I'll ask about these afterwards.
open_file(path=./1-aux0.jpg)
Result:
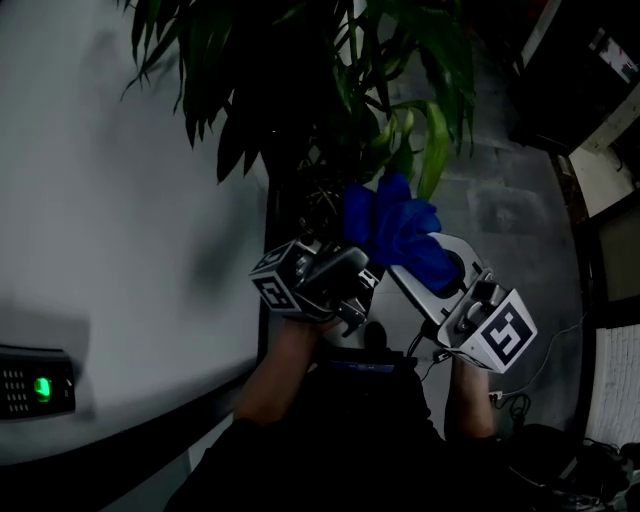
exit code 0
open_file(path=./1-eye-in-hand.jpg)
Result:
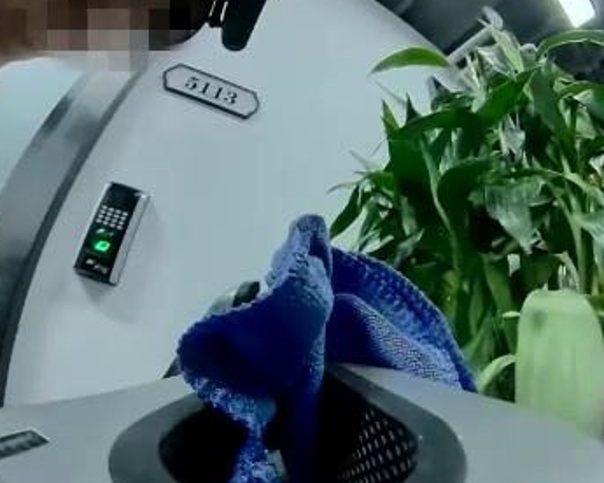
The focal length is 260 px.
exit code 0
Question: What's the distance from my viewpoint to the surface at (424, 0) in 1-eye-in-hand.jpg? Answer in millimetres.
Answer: 1289 millimetres.

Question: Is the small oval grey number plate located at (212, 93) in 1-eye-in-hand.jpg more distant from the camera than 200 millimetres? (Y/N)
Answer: Y.

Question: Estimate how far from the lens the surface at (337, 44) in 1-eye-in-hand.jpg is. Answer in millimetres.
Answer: 922 millimetres.

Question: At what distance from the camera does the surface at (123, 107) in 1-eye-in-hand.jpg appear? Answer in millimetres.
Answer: 499 millimetres.

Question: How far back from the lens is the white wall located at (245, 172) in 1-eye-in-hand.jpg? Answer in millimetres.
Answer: 595 millimetres.

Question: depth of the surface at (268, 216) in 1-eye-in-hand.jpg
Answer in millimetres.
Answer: 592 millimetres.

